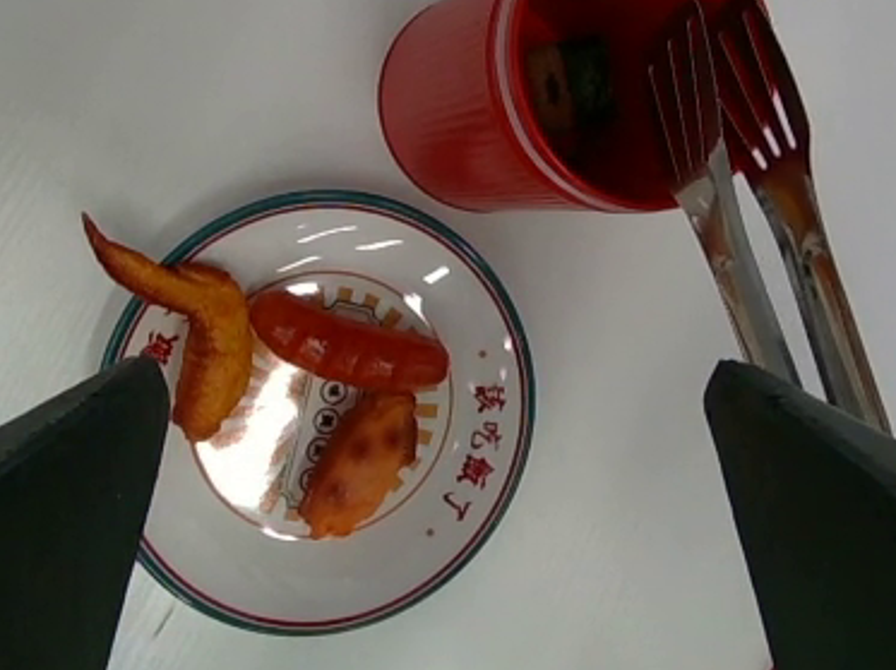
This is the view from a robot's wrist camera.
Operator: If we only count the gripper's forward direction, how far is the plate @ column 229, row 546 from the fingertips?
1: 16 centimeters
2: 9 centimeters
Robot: 2
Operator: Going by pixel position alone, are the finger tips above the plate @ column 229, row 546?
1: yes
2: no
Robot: 1
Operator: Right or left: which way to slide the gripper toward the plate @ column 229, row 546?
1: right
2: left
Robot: 2
